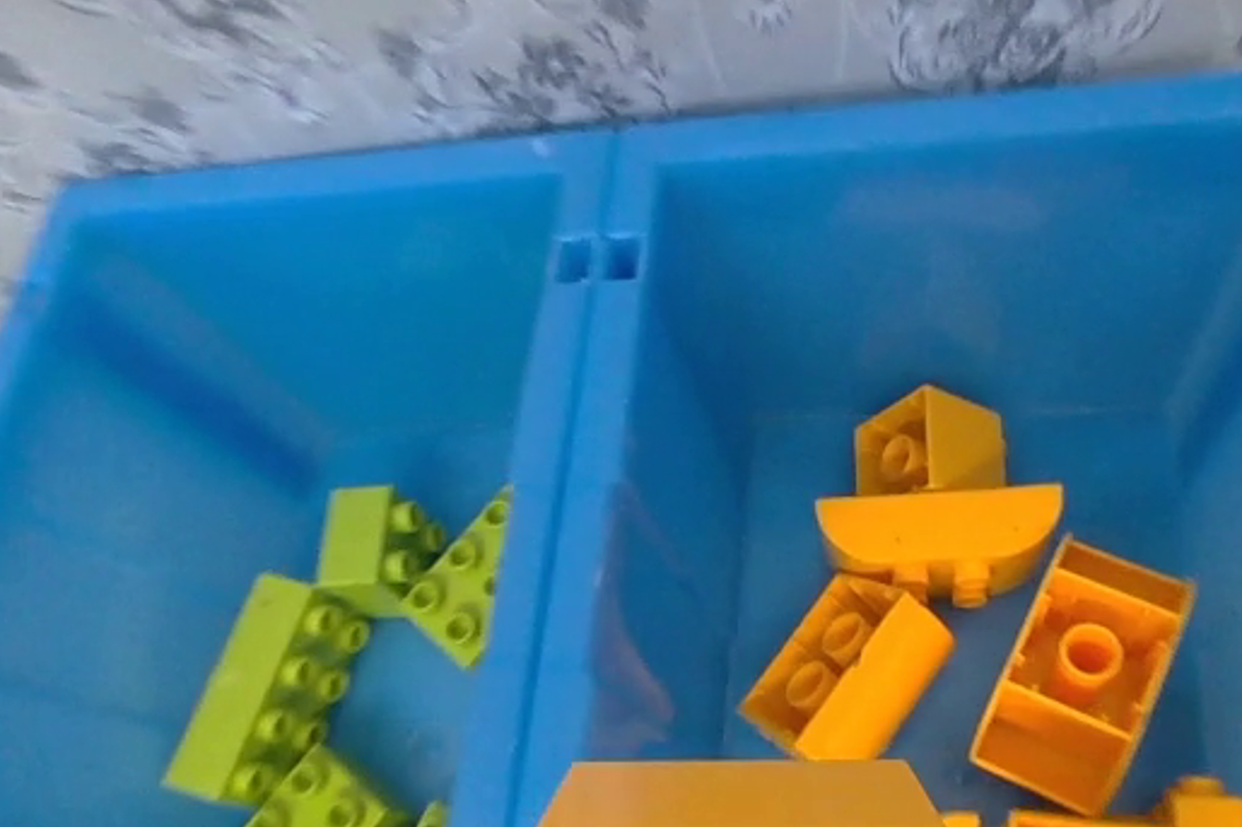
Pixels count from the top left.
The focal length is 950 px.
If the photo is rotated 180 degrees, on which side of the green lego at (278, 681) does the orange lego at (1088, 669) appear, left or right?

left

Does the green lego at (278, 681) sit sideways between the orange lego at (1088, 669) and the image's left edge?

yes

